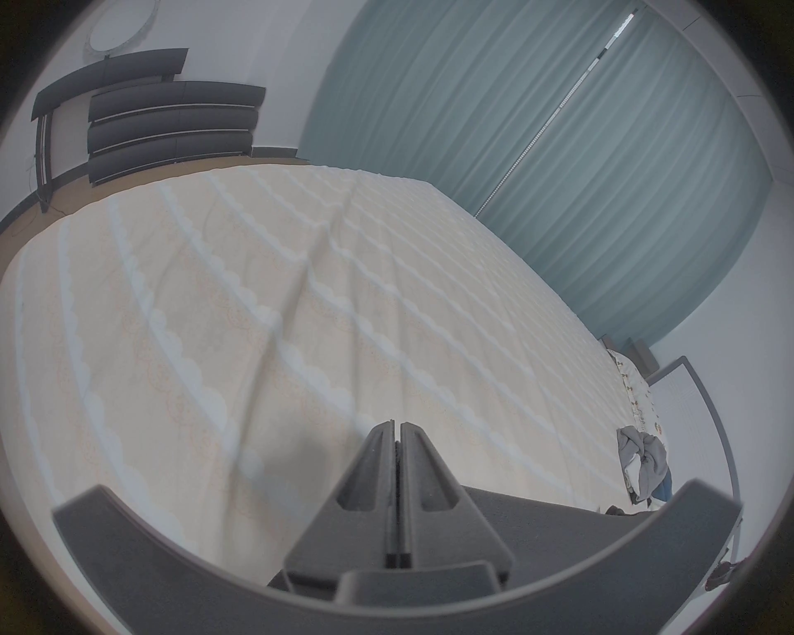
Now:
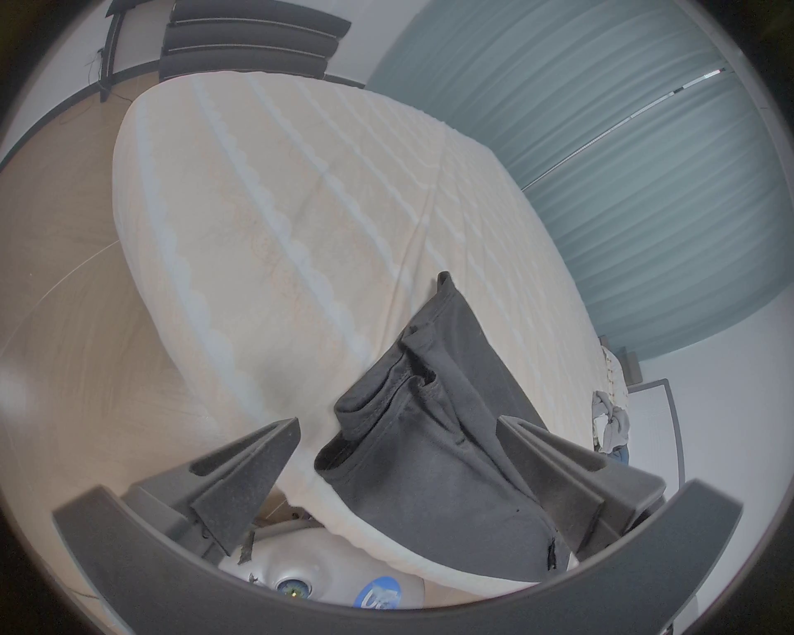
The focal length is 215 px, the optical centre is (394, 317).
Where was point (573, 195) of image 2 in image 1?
[530, 203]
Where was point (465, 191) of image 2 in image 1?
[376, 268]
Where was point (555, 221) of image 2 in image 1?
[520, 236]
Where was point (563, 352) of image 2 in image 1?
[573, 433]
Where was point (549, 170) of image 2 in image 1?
[498, 185]
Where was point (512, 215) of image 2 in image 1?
[466, 260]
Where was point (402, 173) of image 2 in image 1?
[224, 310]
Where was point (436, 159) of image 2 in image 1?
[324, 233]
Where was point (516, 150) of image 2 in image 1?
[458, 175]
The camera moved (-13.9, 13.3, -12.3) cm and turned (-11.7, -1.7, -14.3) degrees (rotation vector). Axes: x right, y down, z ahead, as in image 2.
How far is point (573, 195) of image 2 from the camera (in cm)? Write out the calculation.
Match in image 1: (530, 203)
Lens distortion: too large to triangulate
Depth by eye ≈ 102.9 cm
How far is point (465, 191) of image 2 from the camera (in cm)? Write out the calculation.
Match in image 1: (376, 268)
Lens distortion: too large to triangulate
Depth by eye ≈ 39.3 cm
